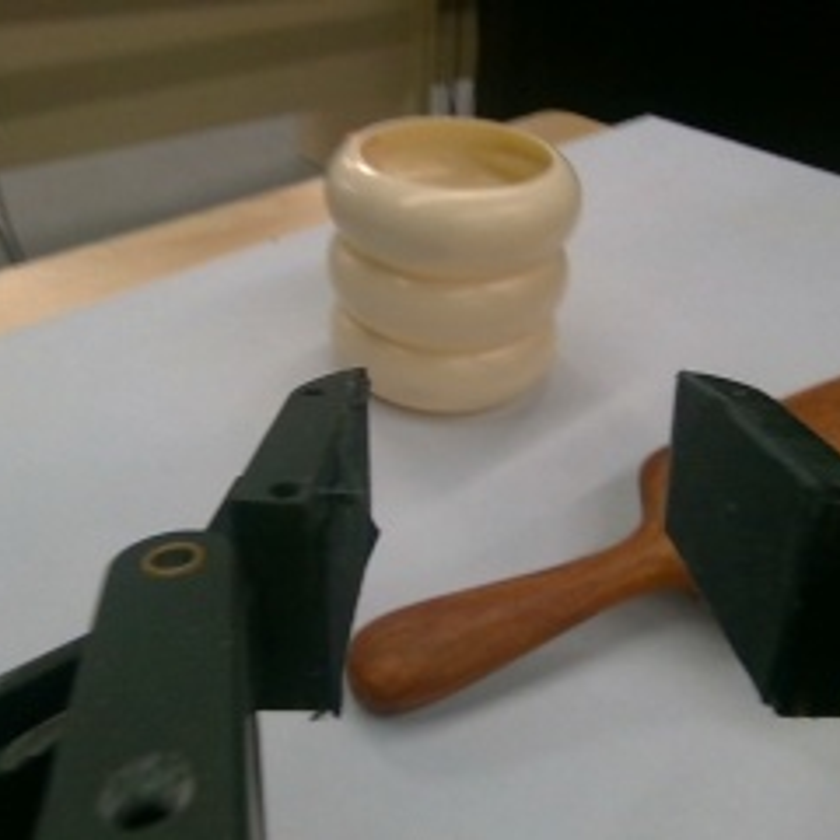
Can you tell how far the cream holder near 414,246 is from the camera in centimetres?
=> 28.0
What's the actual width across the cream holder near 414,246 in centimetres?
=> 9.5
